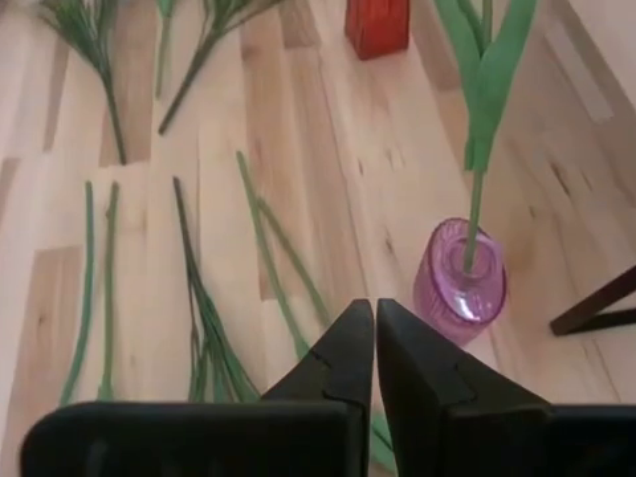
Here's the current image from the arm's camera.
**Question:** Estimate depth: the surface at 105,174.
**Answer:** 38.1 cm

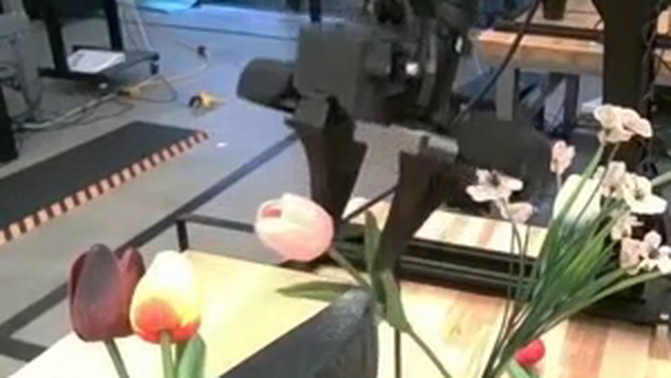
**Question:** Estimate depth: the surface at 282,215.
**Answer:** 40.6 cm

